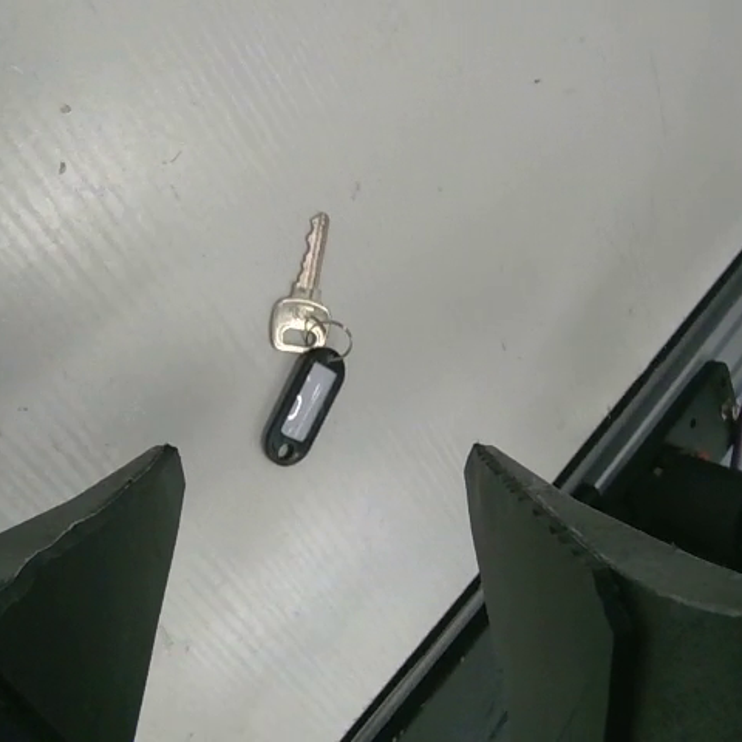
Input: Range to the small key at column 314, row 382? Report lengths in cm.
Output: 26.0
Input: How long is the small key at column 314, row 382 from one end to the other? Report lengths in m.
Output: 0.048
